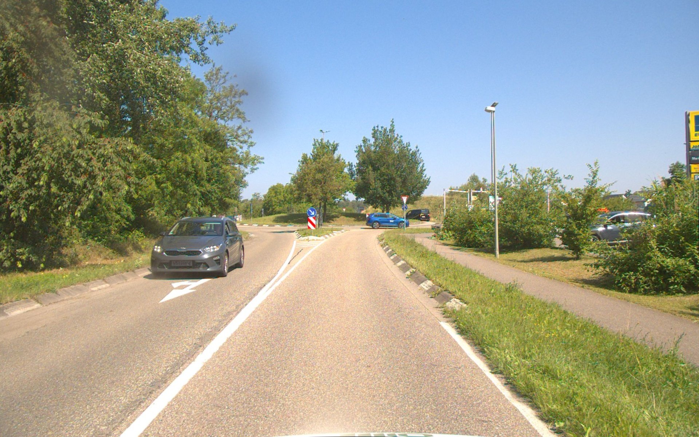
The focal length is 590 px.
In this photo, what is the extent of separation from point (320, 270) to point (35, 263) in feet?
27.2

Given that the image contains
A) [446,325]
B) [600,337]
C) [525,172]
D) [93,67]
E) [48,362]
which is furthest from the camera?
[525,172]

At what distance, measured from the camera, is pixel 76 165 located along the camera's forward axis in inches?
596

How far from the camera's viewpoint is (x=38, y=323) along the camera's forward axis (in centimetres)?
807

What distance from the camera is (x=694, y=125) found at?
39.7 metres

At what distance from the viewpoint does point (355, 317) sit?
8874 mm

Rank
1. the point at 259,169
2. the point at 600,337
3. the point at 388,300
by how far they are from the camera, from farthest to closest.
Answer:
the point at 259,169, the point at 388,300, the point at 600,337

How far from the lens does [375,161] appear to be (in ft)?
233

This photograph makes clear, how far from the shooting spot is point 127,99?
21.2 meters

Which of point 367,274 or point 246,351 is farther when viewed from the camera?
point 367,274

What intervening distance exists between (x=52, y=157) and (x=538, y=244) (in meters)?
21.7

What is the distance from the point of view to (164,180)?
88.4 feet

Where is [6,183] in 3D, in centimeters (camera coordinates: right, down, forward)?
(-873, -75, 1473)

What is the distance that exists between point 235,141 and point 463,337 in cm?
3934

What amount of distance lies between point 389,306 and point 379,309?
48 centimetres

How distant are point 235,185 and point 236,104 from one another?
8869mm

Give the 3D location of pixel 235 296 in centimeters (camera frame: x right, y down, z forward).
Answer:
(-226, 146, 1104)

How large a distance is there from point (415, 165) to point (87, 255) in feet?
171

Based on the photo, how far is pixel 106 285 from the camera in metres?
12.5

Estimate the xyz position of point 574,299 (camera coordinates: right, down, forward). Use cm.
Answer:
(436, 161, 1170)

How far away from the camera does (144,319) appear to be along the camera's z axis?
848 cm

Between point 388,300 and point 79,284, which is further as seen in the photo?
point 79,284
